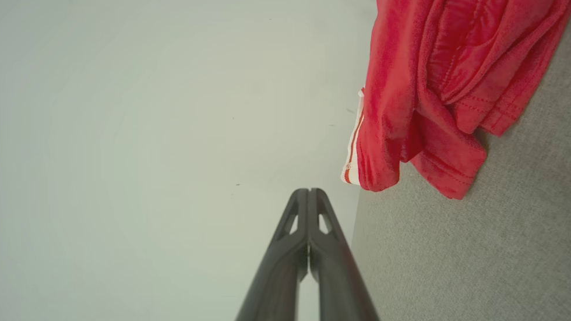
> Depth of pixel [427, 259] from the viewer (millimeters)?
220
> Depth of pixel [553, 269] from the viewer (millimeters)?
117
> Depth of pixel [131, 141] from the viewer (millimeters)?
612
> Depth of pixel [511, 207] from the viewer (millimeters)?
141
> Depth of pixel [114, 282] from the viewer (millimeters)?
784
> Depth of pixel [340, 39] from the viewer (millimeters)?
515
